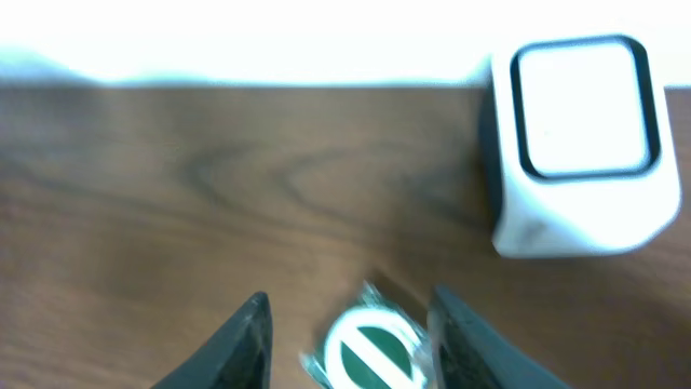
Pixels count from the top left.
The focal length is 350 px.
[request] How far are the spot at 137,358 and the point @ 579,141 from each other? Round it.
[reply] About 0.31 meters, straight-line.
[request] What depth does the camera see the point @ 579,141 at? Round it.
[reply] I'd say 0.19 meters.
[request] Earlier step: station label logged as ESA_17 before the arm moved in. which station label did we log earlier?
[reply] The station label logged was ESA_17.
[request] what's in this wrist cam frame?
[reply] A blurry view of two dark gripper fingers at a small item with a round green and white face, with a white boxy object at the upper right on a dark wood-grain surface.
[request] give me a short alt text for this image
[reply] Gripper fingers around a small green and white item on a brown wood-grain surface, with a white rounded box nearby.
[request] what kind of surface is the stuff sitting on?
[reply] dark brown wood-grain surface
